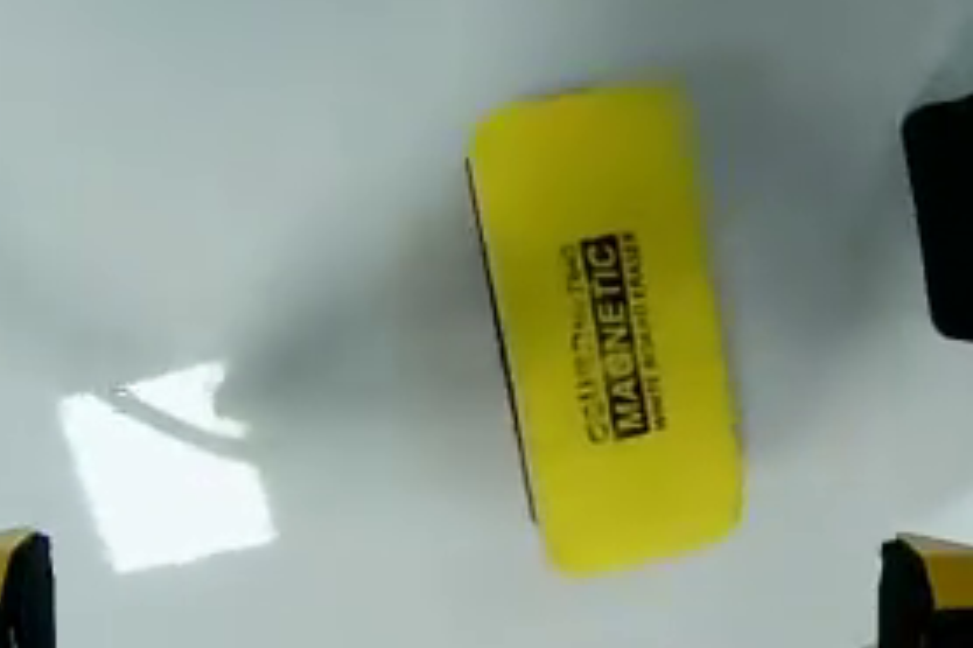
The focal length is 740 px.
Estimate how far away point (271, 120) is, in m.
0.181
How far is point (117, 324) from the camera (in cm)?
17.7
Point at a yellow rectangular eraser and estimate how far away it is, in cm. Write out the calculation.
Position in the image: (582, 176)
Opposite edges: (501, 345), (716, 313)
Span in pixels = sqrt((716 - 501)^2 + (345 - 313)^2) = 217 px
Real span: about 5.0 cm
Depth = focal length * real span / span in pixels = 740 * 5.0 / 217 = 17.1 cm
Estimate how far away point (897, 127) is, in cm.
19.3
